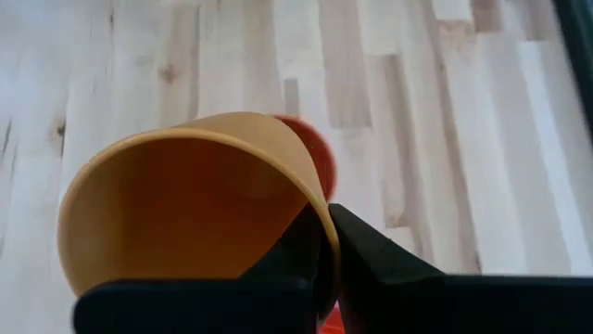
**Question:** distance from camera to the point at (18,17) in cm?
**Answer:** 32.5 cm

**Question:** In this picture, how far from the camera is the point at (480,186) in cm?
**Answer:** 29.9 cm

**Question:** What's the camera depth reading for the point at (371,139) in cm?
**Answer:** 30.6 cm

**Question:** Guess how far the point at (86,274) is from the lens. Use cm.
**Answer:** 8.8 cm

